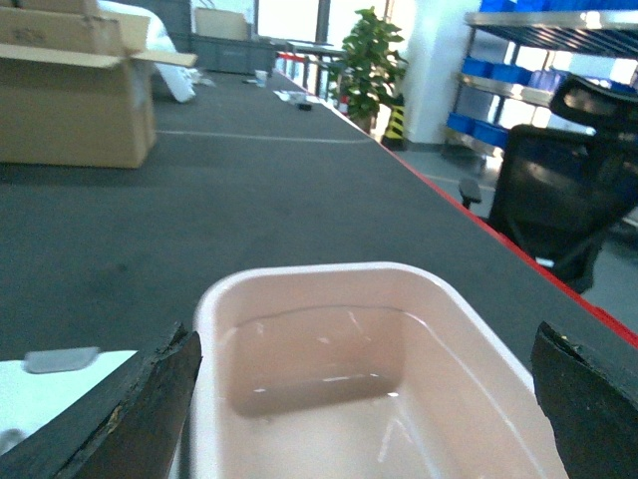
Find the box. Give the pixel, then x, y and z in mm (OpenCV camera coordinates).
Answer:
[300, 274], at (-24, 21, 381)

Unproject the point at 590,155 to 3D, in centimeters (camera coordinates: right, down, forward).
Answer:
(83.2, -30.9, 126.2)

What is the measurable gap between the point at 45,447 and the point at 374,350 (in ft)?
1.325

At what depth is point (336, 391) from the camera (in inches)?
17.20

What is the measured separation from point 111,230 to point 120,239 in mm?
45

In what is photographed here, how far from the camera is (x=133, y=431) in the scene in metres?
0.070

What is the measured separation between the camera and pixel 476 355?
0.338 m

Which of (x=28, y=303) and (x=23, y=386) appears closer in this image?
(x=23, y=386)

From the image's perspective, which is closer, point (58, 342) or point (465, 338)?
point (465, 338)

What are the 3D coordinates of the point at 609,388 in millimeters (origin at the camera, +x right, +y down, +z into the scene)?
(52, 25, 74)

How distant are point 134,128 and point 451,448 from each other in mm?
936

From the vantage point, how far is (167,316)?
0.535 meters

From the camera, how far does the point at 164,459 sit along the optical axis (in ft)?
0.275

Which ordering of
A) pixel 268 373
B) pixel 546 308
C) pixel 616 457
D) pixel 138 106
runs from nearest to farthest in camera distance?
1. pixel 616 457
2. pixel 268 373
3. pixel 546 308
4. pixel 138 106

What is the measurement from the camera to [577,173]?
52.41 inches

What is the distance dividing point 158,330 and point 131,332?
0.032m

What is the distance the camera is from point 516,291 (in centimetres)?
70.2

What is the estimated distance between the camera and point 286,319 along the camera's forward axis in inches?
15.83
